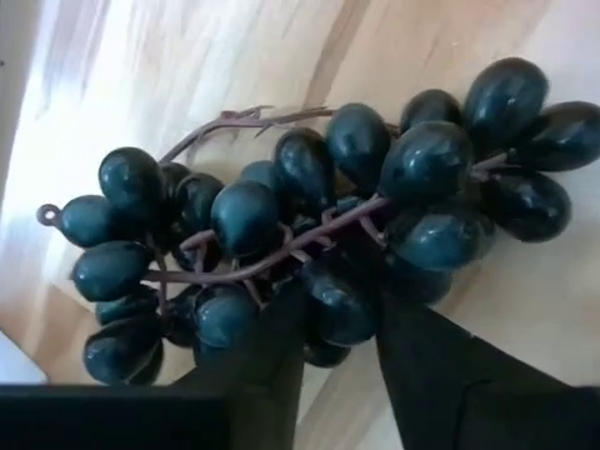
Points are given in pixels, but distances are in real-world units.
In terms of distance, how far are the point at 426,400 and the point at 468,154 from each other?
50 mm

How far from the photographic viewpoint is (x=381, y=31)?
114 millimetres

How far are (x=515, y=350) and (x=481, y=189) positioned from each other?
0.052 meters

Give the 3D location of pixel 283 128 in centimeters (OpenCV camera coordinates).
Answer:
(-0.5, -3.1, 12.9)

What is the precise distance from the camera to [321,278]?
3.87 inches

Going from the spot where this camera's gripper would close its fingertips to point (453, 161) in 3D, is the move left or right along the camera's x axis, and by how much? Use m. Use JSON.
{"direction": "right", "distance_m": 0.020}

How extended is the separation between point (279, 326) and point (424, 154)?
46mm

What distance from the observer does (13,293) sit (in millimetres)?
190

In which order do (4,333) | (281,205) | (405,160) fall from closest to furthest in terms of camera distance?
(405,160), (281,205), (4,333)

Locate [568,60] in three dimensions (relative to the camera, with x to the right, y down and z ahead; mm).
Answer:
(68, -42, 101)

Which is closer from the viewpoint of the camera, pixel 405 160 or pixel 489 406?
pixel 489 406

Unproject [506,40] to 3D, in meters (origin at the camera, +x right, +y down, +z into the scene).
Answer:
(0.054, -0.048, 0.104)

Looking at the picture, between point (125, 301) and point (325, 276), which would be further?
point (125, 301)

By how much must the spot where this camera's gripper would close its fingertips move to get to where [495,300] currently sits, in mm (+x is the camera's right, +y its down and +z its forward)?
(46, 2, 8)

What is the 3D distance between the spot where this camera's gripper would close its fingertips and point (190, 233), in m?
0.049

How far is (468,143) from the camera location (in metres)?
0.086

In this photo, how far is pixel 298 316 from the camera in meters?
0.083

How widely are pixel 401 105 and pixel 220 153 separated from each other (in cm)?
6.1

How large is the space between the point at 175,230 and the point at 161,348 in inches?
1.48

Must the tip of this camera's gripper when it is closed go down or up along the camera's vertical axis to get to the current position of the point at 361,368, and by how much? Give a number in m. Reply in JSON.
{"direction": "down", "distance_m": 0.028}

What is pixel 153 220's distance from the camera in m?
0.119

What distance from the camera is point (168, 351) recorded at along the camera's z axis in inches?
6.44

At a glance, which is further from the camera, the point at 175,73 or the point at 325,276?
the point at 175,73

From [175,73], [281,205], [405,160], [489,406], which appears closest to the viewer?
[489,406]

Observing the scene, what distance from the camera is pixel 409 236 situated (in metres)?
0.089

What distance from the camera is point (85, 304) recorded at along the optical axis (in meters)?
0.175
